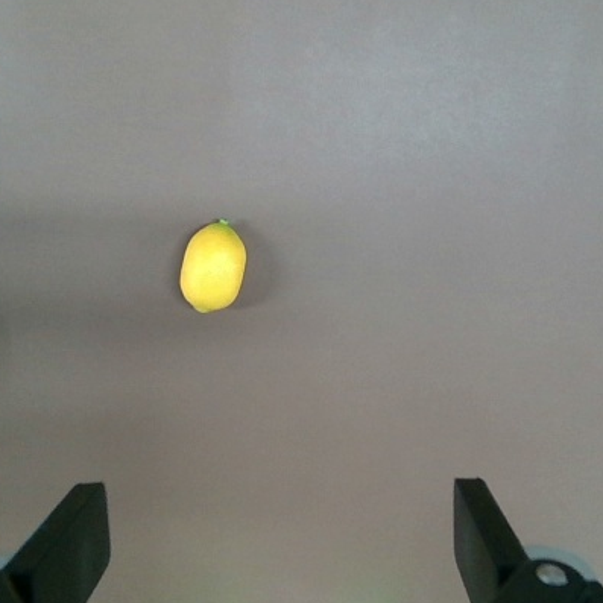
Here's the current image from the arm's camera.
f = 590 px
Relative to the gripper, the lemon at (214, 260) is on the left.
In the tool frame, the up-or-down offset from the tool line to the lemon at (214, 260) is 1.1 inches up.
From the lens, the lemon at (214, 260) is about 21.6 inches away.
